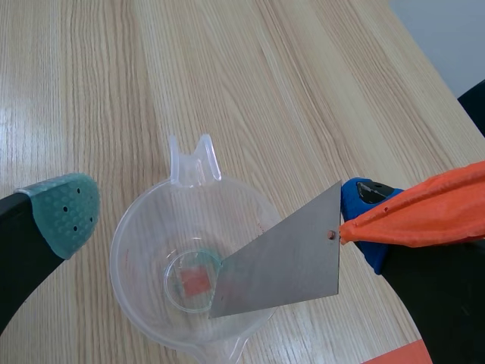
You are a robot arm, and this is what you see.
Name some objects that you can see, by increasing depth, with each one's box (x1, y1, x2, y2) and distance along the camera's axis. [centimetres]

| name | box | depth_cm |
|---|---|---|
| orange paper | [340, 161, 485, 247] | 6.5 |
| red block | [180, 266, 211, 297] | 23.5 |
| clear plastic bowl | [110, 135, 280, 364] | 24.2 |

